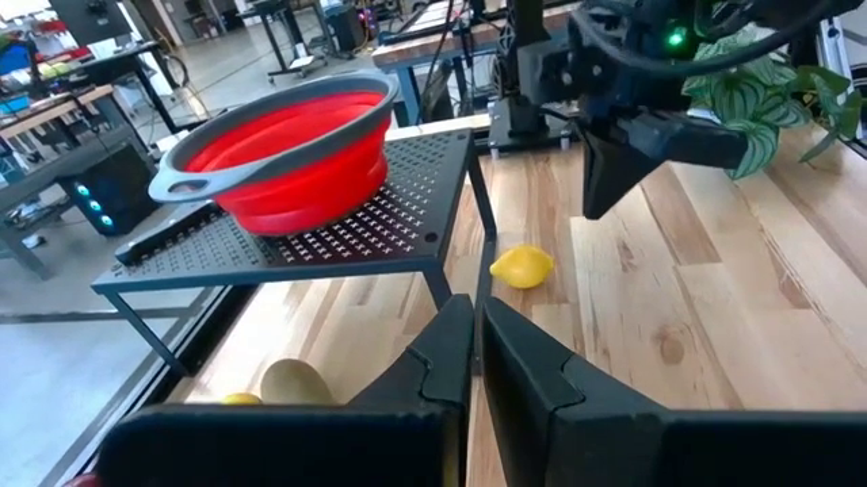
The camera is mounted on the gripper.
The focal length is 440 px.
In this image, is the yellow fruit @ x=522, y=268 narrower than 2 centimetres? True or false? False.
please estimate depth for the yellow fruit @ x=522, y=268 19 inches.
